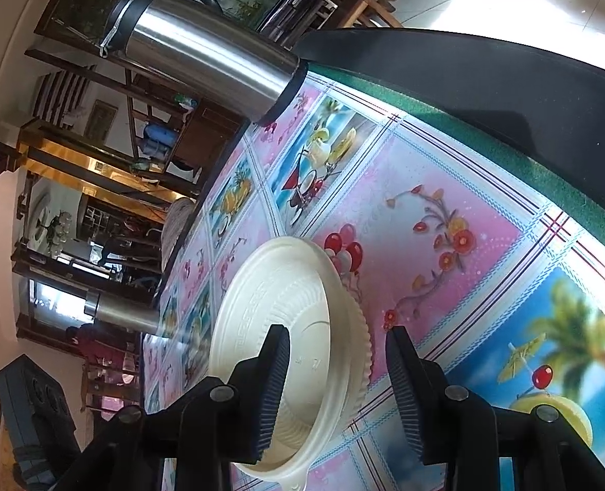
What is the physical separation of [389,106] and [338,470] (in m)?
0.258

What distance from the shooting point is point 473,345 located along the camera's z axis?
4.64 inches

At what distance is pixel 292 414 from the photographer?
19.8 centimetres

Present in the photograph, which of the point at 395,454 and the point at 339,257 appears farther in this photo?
the point at 339,257

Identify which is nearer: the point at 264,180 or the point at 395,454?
the point at 395,454

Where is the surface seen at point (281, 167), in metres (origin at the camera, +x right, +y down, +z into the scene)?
(-0.025, -0.089, 0.357)

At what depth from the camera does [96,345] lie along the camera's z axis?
101.47 inches

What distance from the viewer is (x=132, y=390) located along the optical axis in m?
2.225

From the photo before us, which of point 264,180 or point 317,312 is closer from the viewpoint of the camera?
point 317,312

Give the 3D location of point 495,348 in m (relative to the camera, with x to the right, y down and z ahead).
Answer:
(0.080, 0.043, 0.109)

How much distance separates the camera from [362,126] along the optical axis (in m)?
0.246

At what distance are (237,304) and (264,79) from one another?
1.047ft

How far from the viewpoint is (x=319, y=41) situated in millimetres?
416

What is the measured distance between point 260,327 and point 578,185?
222mm

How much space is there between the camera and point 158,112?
304.9cm

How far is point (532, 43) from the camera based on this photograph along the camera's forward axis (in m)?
0.801

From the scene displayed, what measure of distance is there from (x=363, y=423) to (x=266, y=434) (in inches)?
3.80
